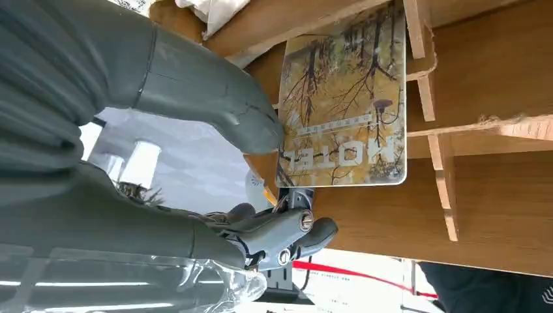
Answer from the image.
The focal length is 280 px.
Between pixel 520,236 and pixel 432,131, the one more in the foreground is pixel 432,131.
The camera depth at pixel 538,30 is 10 centimeters.
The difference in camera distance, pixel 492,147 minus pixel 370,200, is -4 centimeters.
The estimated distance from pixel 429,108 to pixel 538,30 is 5 centimeters.
